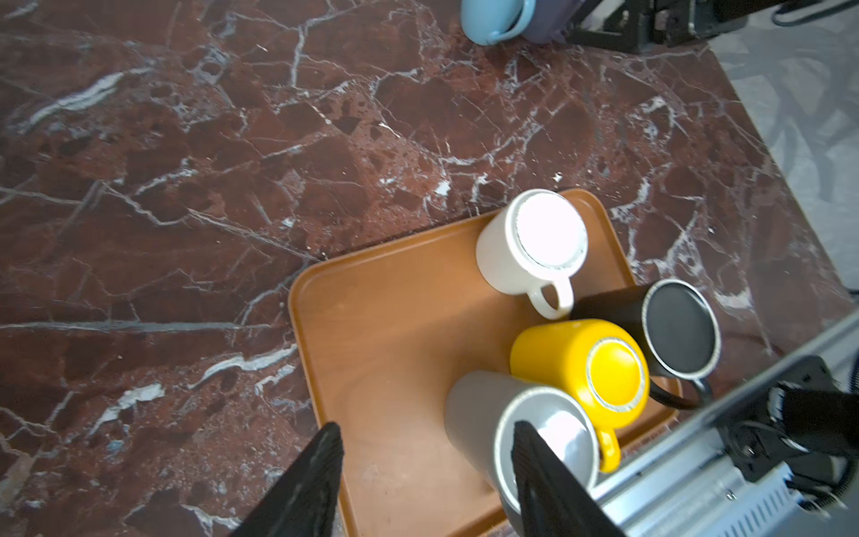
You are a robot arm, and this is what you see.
Considering the round grey ceramic mug seen at (490, 399) and the orange-brown plastic tray seen at (401, 319), the object closer to the gripper's fingertips is the round grey ceramic mug.
from the camera's view, the orange-brown plastic tray seen at (401, 319) is, relative to the yellow ceramic mug seen at (583, 356), on the left.
Left/right direction to push the orange-brown plastic tray seen at (401, 319) to the white mug seen at (532, 243): right.
Toward the round grey ceramic mug seen at (490, 399), the white mug seen at (532, 243) must move in the image in this vertical direction: down.
The vertical direction in the picture that takes the white mug seen at (532, 243) to the yellow ceramic mug seen at (583, 356) is down.
